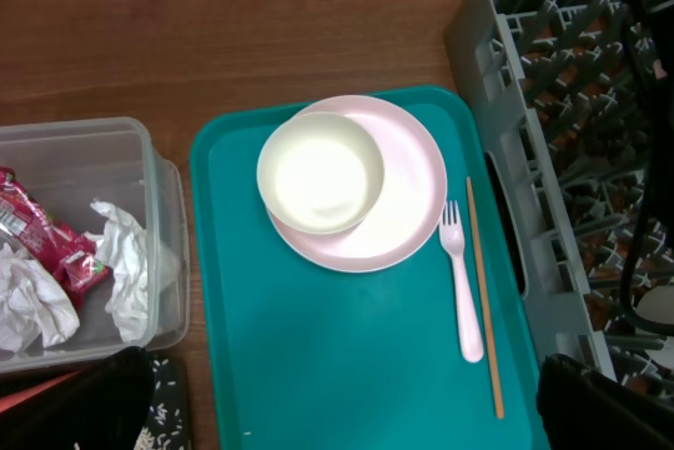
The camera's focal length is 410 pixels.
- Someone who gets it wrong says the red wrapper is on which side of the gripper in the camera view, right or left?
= right
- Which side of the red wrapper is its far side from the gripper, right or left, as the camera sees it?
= left
